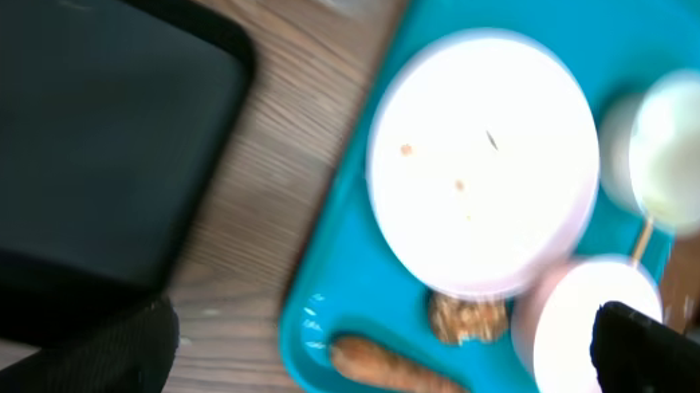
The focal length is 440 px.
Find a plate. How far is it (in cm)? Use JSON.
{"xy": [482, 162], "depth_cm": 32.0}
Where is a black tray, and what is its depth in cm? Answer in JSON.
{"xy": [77, 122], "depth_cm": 23.9}
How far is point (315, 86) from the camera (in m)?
0.285
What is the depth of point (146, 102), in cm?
25.0
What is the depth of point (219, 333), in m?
0.273
